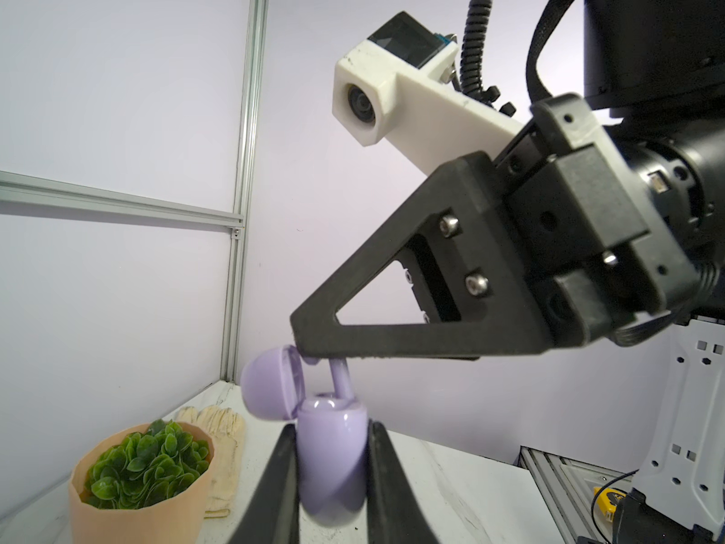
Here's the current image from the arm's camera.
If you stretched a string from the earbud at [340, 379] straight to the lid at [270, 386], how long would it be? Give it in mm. 21
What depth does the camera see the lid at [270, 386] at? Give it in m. 0.09
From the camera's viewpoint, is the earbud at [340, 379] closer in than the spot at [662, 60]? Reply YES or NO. YES
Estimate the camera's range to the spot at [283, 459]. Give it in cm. 8
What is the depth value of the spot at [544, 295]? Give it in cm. 10
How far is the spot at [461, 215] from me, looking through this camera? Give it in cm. 10
